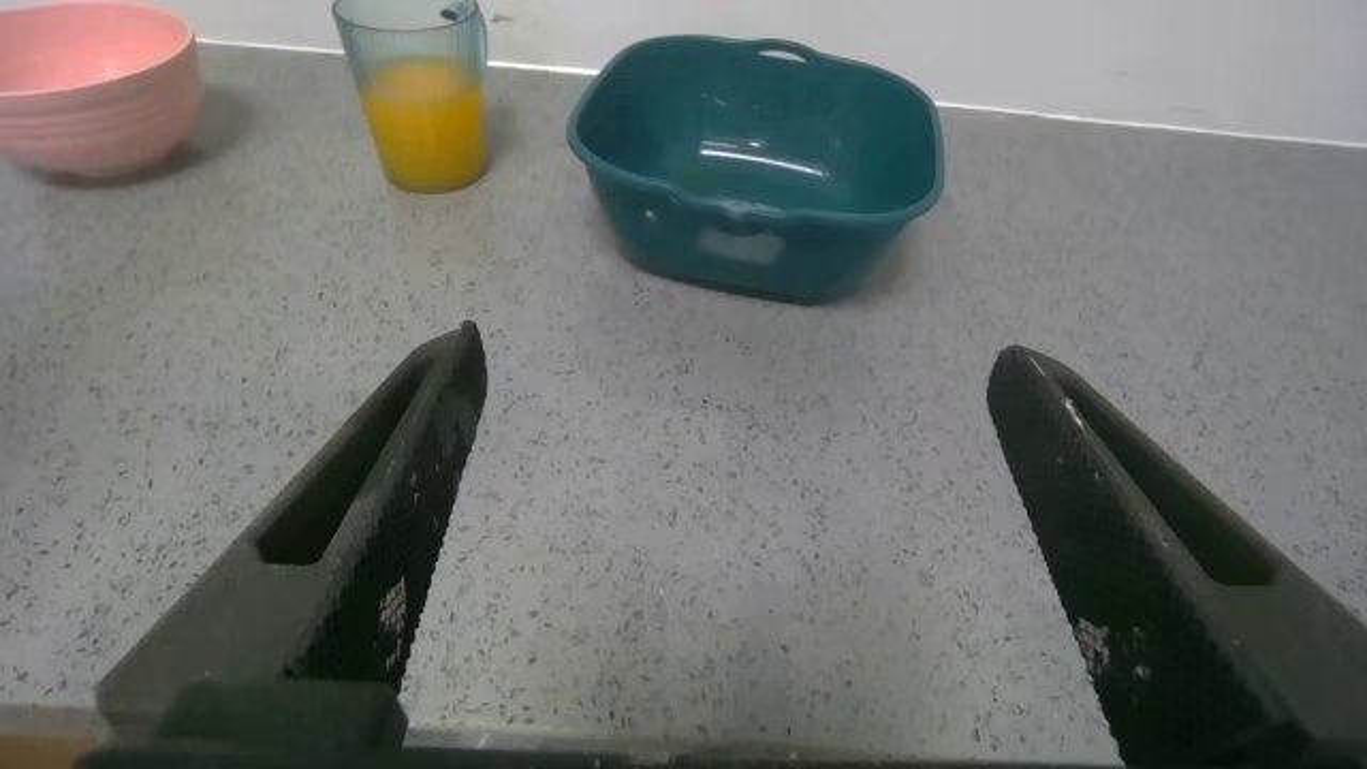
[request] Is the right half of the image free of the cup?
[reply] yes
[request] After turning this image 90 degrees to the left, is the orange liquid in the bottom or top half?
[reply] bottom
[request] Which half of the photo should I crop off to remove the orange liquid, right or left?
[reply] left
[request] If every pixel's x were replaced by width minus x, which side would the cup land on, left or right?
[reply] right
